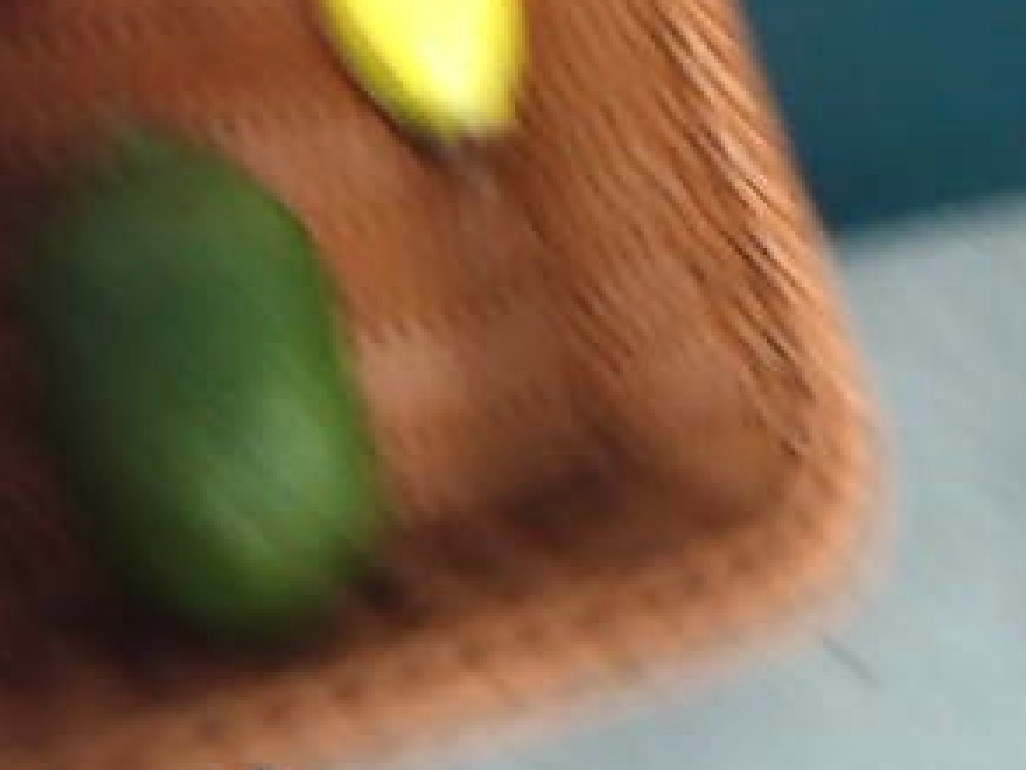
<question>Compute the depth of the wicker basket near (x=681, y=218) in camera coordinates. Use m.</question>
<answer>Depth: 0.305 metres.</answer>
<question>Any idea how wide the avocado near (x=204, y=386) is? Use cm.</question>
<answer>5.1 centimetres</answer>
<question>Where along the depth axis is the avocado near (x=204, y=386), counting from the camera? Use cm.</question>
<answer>The avocado near (x=204, y=386) sits about 25.3 centimetres away.</answer>
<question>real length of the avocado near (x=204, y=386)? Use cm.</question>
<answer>It comes to about 8.9 centimetres.</answer>
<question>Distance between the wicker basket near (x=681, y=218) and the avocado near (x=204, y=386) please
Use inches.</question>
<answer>The distance is about 3.8 inches.</answer>
